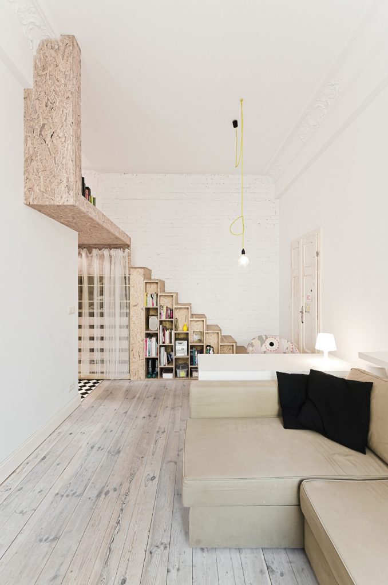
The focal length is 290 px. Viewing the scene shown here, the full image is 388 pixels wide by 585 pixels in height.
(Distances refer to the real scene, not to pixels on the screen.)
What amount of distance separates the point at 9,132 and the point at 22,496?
2.58 m

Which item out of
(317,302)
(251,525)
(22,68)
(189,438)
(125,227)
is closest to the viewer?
(251,525)

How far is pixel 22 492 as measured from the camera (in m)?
1.97

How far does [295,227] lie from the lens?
4.15 metres

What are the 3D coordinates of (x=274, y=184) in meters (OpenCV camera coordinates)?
(1.38, -1.85, 4.99)

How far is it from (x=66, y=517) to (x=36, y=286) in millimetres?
1755

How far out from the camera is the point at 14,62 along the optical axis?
212 centimetres

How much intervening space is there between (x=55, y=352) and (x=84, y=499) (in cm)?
148

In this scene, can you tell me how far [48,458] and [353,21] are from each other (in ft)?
13.4

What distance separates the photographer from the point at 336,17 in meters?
2.10

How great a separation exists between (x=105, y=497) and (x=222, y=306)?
11.3ft

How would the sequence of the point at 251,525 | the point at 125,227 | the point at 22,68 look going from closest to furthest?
the point at 251,525
the point at 22,68
the point at 125,227

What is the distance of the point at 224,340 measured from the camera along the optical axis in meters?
4.64

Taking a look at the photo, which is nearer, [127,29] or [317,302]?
[127,29]

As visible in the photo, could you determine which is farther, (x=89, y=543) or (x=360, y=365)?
(x=360, y=365)

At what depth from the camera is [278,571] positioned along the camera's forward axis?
1.40 m

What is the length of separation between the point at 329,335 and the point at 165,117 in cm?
294

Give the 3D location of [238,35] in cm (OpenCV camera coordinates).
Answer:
(35, -201, 228)

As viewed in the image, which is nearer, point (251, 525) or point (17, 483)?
point (251, 525)

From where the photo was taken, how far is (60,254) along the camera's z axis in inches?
121

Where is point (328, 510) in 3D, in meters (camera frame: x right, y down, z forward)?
(0.56, 0.92, 1.23)

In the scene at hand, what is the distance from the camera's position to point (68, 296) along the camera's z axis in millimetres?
3293

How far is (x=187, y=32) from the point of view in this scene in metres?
2.23
